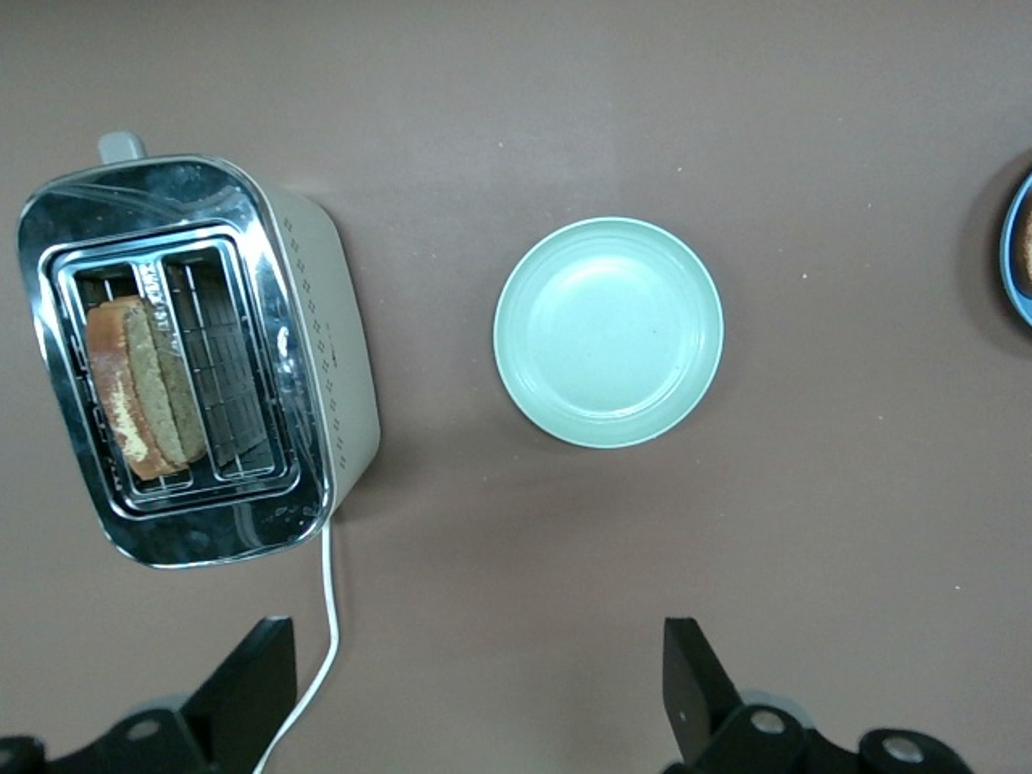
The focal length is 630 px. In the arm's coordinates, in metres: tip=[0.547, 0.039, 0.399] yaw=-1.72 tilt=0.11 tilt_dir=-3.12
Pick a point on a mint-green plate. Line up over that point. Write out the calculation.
Mint-green plate: at (607, 318)
Spot straight below the gripper: (500, 381)
Gap right in the image ≈ 0.095 m
Gap up in the image ≈ 0.051 m
Image right, in the arm's axes = (cos(yaw), sin(yaw)) = (cos(-1.72), sin(-1.72)) = (-0.149, -0.989)
Image up, in the arm's axes = (-sin(yaw), cos(yaw)) = (0.989, -0.149)
Move = gap right × image right + gap up × image up = 0.095 × (-0.149, -0.989) + 0.051 × (0.989, -0.149) = (0.036, -0.102) m
Goal = tip + move = (0.547, 0.039) + (0.036, -0.102) = (0.583, -0.063) m
Distance to move = √(0.036² + (-0.102)²) = 0.108 m
Lined up before moving (within 0.02 m)? 0.108 ≥ 0.02, so no
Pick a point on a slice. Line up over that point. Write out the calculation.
Slice: at (141, 382)
Spot straight below the gripper: (500, 381)
Gap right in the image ≈ -0.191 m
Gap up in the image ≈ 0.039 m
Image right, in the arm's axes = (cos(yaw), sin(yaw)) = (cos(-1.72), sin(-1.72)) = (-0.149, -0.989)
Image up, in the arm's axes = (-sin(yaw), cos(yaw)) = (0.989, -0.149)
Move = gap right × image right + gap up × image up = -0.191 × (-0.149, -0.989) + 0.039 × (0.989, -0.149) = (0.067, 0.183) m
Goal = tip + move = (0.547, 0.039) + (0.067, 0.183) = (0.614, 0.222) m
Distance to move = √(0.067² + 0.183²) = 0.195 m
Lined up before moving (within 0.02 m)? 0.195 ≥ 0.02, so no
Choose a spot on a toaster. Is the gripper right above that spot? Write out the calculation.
Toaster: at (237, 265)
Spot straight below the gripper: (500, 381)
Gap right in the image ≈ -0.149 m
Gap up in the image ≈ 0.101 m
Image right, in the arm's axes = (cos(yaw), sin(yaw)) = (cos(-1.72), sin(-1.72)) = (-0.149, -0.989)
Image up, in the arm's axes = (-sin(yaw), cos(yaw)) = (0.989, -0.149)
Move = gap right × image right + gap up × image up = -0.149 × (-0.149, -0.989) + 0.101 × (0.989, -0.149) = (0.122, 0.132) m
Goal = tip + move = (0.547, 0.039) + (0.122, 0.132) = (0.669, 0.171) m
Distance to move = √(0.122² + 0.132²) = 0.180 m
Lined up (within 0.02 m)? 0.180 ≥ 0.02, so no
